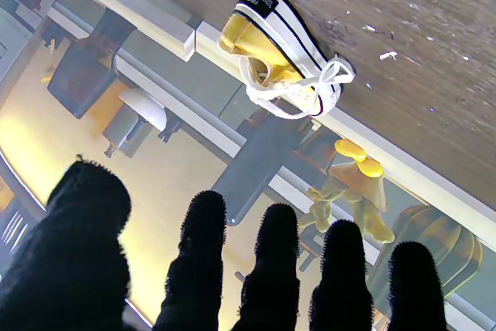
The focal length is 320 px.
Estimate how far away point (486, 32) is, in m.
0.164
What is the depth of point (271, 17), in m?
0.300
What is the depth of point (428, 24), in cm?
19.3
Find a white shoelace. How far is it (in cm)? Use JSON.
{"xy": [337, 74], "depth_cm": 36.6}
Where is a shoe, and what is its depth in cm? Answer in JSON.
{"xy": [287, 71], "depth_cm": 34.7}
